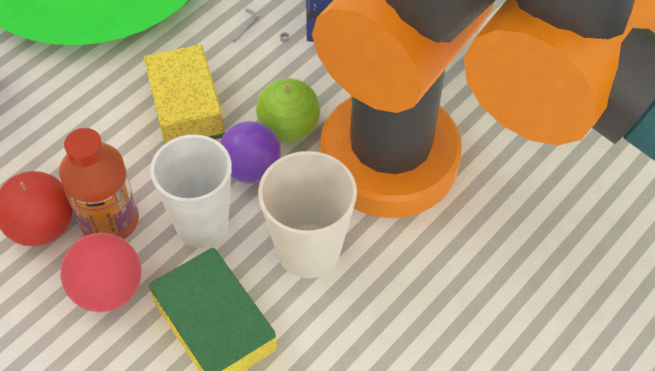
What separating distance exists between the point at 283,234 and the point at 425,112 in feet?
0.518

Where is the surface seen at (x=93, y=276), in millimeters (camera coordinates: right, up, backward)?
(-189, -73, -782)

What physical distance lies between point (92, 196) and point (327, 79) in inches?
11.24

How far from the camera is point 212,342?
0.782 meters

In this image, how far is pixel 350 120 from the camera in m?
0.903

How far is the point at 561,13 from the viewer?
1.980 feet

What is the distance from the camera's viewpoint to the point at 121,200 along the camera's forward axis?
2.720ft

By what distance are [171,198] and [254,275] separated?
0.376ft

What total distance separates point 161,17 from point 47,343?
35.8cm

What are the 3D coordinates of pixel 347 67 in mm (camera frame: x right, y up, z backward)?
(16, 92, -752)

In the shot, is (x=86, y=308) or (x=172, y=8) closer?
(x=86, y=308)

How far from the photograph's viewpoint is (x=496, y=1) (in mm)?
1036

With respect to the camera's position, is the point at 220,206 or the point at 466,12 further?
the point at 220,206

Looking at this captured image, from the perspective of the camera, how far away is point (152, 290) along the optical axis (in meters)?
0.807

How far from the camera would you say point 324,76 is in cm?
97.8

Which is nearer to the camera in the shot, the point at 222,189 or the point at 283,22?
the point at 222,189

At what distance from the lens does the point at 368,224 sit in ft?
2.892

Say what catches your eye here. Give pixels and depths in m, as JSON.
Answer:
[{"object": "hex key", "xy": [248, 25], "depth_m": 1.010}, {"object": "cup", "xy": [307, 205], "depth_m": 0.857}]
